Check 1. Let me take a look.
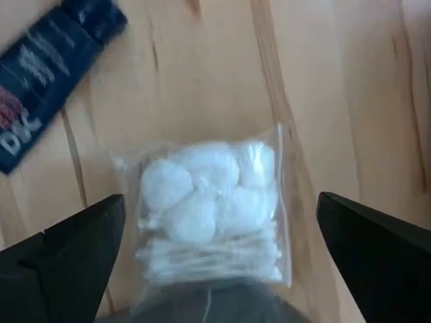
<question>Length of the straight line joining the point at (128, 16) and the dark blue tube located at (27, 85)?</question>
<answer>6.5 cm</answer>
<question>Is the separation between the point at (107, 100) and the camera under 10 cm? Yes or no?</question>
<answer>no</answer>
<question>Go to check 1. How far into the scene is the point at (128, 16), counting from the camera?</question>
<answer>15.8 cm</answer>
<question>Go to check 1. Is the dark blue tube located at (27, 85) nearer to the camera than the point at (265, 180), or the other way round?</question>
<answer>the dark blue tube located at (27, 85)</answer>
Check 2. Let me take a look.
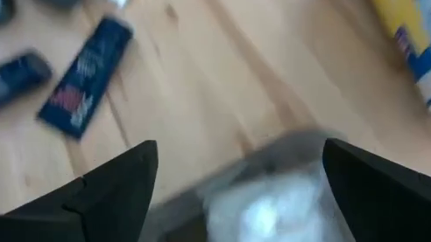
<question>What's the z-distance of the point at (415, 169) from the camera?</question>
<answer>21.7 cm</answer>
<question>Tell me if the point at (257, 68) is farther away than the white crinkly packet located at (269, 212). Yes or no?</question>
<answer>yes</answer>
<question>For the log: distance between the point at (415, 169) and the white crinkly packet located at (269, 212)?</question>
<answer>13.9 cm</answer>
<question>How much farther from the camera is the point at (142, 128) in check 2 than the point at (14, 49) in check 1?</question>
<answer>10.0 cm</answer>
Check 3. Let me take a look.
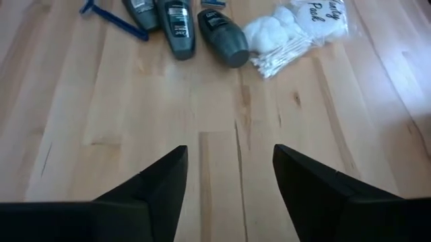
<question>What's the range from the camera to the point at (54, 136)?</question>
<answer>24.7 cm</answer>
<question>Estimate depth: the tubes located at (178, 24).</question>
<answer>28.8 cm</answer>
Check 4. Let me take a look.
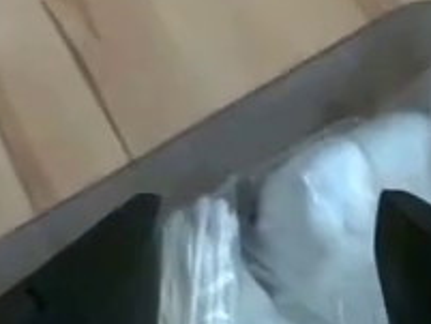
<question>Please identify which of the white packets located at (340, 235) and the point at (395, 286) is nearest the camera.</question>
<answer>the point at (395, 286)</answer>
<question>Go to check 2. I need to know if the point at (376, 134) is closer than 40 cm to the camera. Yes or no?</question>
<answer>yes</answer>
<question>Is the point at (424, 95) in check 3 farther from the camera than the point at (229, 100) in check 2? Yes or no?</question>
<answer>yes</answer>
